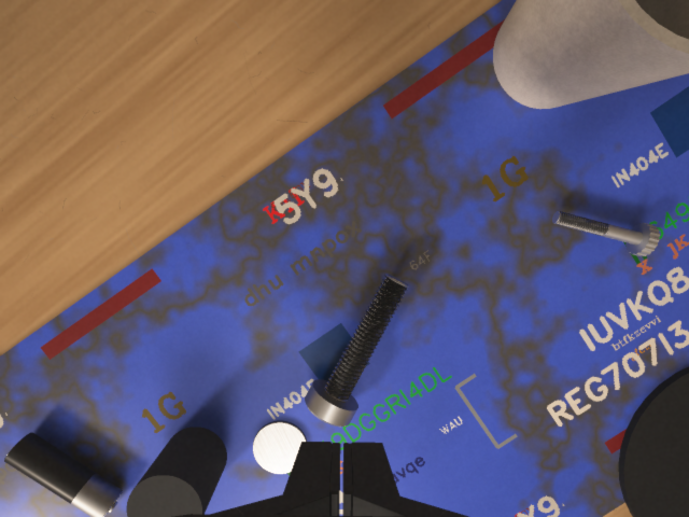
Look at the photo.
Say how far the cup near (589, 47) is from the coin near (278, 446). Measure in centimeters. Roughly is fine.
~19 centimeters
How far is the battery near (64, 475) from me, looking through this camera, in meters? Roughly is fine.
~0.19 meters
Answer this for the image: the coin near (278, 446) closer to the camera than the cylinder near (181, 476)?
no
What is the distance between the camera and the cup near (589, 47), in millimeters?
~118 millimeters
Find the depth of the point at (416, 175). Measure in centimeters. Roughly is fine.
~19 centimeters
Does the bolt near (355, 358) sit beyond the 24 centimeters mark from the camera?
no
